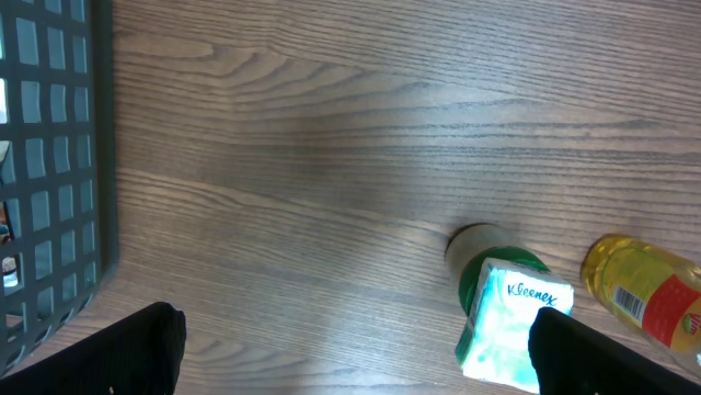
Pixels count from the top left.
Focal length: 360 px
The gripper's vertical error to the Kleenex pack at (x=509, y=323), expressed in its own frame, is 9.2cm down.
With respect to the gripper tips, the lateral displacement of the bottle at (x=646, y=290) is 20.8cm to the right.
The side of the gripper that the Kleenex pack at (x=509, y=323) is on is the right.
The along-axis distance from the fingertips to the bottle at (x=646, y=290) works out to 12.4cm.
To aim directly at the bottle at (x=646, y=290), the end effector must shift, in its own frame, down.
